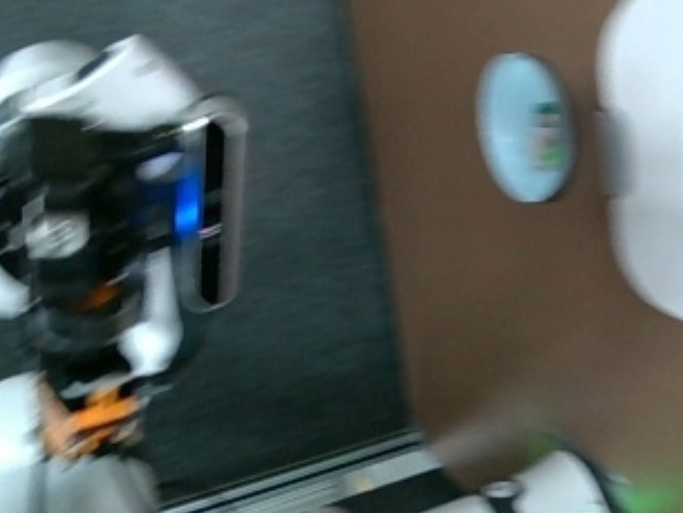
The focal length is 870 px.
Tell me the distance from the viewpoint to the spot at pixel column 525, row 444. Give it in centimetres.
129.7cm.
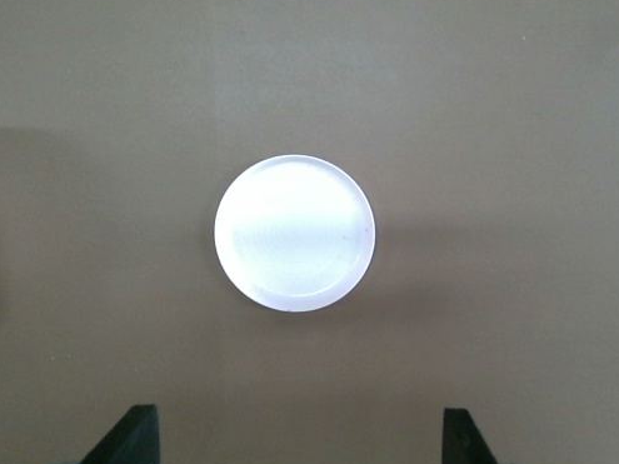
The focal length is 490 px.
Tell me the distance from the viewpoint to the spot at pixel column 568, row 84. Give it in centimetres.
54.0cm.
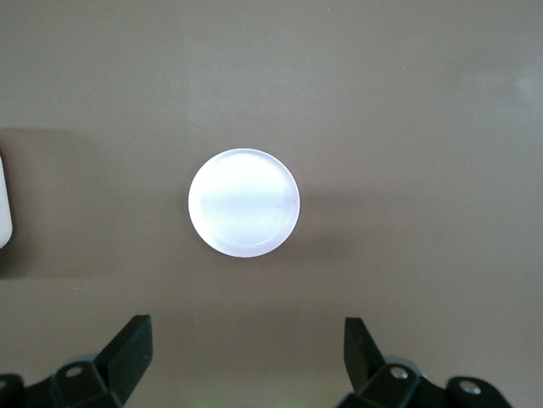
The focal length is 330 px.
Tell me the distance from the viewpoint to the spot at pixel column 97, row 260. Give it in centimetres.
57.9cm.
